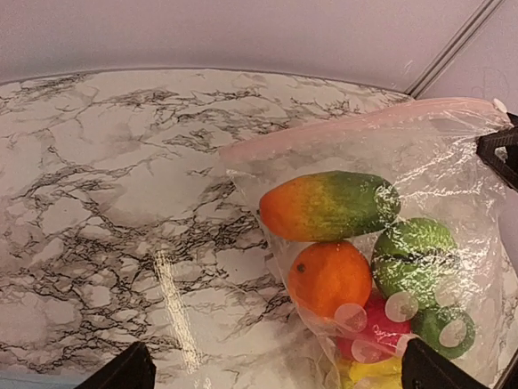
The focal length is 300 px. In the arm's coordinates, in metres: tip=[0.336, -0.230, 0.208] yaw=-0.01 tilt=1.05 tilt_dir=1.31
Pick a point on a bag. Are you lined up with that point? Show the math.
Bag: pixel (376, 206)
Going straight down, the gripper lands at: (194, 367)
Error right in the picture: about 0.098 m
Error up in the picture: about 0.108 m
Picture right, in the arm's axes = (cos(yaw), sin(yaw)) = (cos(-0.01), sin(-0.01)) = (1.000, -0.010)
Picture up, in the arm's axes = (-sin(yaw), cos(yaw)) = (0.010, 1.000)
Move = error right * picture right + error up * picture up = 0.098 * (1.000, -0.010) + 0.108 * (0.010, 1.000) = (0.099, 0.107) m
New position = tip + move = (0.336, -0.230) + (0.099, 0.107) = (0.435, -0.123) m
Length of the move = sqrt(0.099^2 + 0.107^2) = 0.146 m
Lined up (within 0.02 m)? 0.146 >= 0.02, so no
